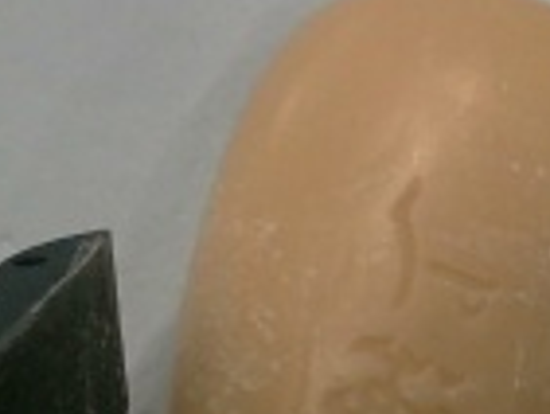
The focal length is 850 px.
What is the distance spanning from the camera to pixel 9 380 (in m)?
0.08

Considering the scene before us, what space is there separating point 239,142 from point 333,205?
0.67 inches

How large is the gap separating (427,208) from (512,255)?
11 millimetres

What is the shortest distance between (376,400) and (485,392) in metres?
0.01

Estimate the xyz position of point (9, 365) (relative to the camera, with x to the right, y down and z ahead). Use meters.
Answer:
(-0.023, 0.014, 0.077)

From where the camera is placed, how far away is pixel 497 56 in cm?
10.0

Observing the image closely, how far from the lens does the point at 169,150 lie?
129mm

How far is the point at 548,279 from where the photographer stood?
0.303 feet

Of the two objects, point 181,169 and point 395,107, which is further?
point 181,169

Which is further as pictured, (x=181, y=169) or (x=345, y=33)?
(x=181, y=169)

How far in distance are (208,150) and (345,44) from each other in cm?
3.1

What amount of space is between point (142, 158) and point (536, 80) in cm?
5.9

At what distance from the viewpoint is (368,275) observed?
94mm

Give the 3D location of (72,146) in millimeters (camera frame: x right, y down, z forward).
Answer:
(-29, -8, 130)

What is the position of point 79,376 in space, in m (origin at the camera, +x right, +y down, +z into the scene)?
(-0.021, 0.018, 0.092)

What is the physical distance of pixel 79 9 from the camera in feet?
0.44

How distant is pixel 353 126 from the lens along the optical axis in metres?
0.10

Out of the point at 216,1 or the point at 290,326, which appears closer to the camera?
the point at 290,326

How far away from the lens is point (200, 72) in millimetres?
130

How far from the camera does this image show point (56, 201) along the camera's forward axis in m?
0.13

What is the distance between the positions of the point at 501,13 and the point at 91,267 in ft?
0.19
